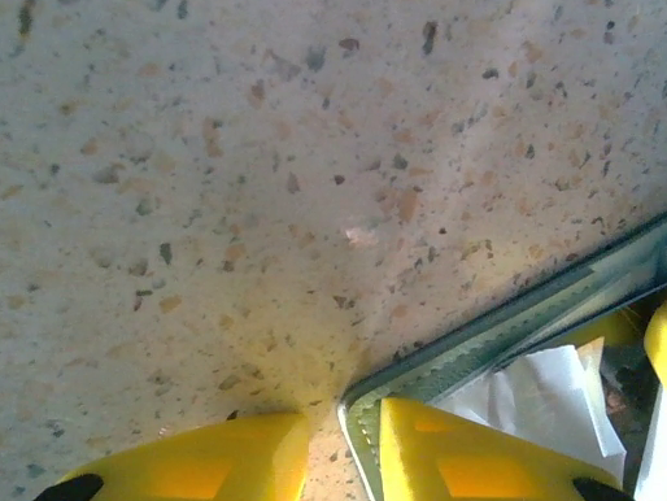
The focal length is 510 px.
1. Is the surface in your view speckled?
Yes, it is.
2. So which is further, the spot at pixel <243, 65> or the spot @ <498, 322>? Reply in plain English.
Of the spot at pixel <243, 65> and the spot @ <498, 322>, the one with the larger depth is the spot @ <498, 322>.
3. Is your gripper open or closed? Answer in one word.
Open
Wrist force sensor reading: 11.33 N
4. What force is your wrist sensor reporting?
11.33 N
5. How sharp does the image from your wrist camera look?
Slightly soft and grainy
